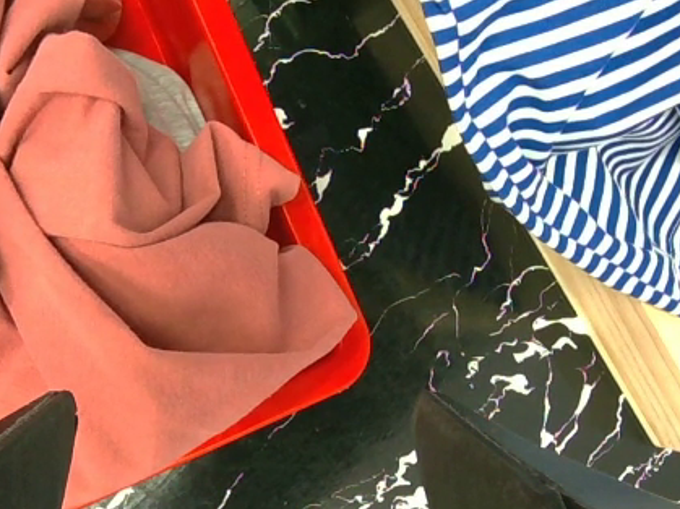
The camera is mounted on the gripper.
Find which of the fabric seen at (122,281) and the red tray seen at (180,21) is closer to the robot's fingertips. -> fabric
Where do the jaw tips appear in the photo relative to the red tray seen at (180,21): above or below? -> below
